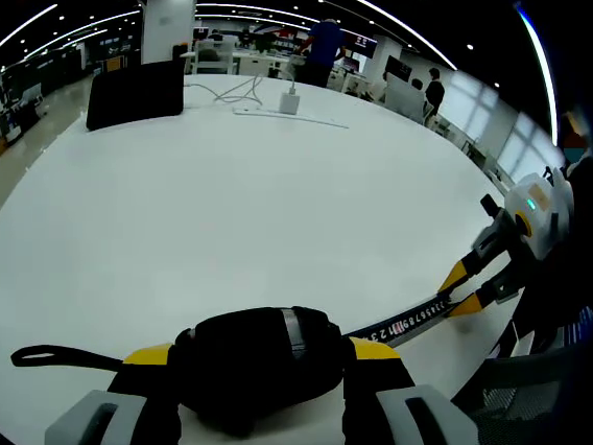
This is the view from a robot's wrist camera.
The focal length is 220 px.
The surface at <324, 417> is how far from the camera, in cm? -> 11.2 centimetres.
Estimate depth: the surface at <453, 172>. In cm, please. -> 60.1 centimetres.
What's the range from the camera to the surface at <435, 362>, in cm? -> 15.7 centimetres.
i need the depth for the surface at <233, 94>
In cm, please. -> 52.9 centimetres.
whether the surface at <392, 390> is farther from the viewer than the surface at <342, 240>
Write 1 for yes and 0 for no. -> 0
